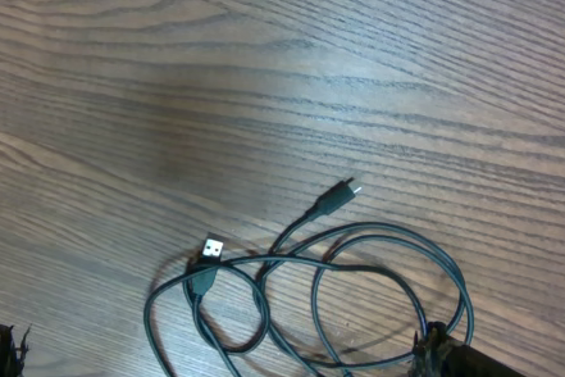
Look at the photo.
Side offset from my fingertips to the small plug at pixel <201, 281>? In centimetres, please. 1.4 centimetres left, more or less.
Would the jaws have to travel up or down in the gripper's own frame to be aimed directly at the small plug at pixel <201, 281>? It's down.
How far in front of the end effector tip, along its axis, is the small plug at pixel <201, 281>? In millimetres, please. 172 millimetres forward.
